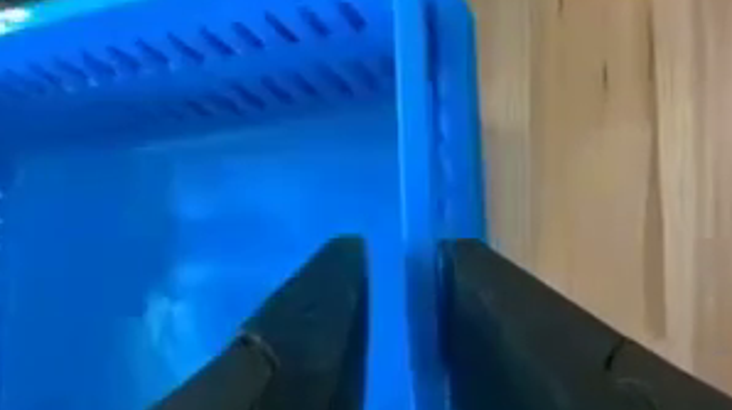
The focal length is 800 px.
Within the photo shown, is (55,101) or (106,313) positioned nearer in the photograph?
(55,101)

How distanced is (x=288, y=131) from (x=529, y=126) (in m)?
0.08

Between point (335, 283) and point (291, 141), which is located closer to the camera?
point (335, 283)

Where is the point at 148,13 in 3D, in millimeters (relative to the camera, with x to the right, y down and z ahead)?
(-45, -40, 161)

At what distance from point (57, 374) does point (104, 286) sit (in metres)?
0.03

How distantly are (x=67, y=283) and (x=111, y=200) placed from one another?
0.03m

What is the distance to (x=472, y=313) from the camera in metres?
0.09

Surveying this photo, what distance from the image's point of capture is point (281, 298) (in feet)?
0.28

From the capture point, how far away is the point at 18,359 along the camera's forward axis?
230 mm

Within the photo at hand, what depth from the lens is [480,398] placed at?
0.291ft

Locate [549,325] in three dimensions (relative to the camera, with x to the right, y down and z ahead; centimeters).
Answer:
(1.8, 1.2, 7.9)

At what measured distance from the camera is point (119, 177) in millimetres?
227

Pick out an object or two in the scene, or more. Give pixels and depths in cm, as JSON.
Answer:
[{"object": "blue basket", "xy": [109, 182], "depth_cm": 22.8}]

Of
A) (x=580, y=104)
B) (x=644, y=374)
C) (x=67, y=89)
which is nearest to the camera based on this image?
(x=644, y=374)

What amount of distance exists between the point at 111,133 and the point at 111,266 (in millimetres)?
38

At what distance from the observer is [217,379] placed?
67mm

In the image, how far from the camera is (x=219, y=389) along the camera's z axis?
6.5cm

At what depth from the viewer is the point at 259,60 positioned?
178 millimetres
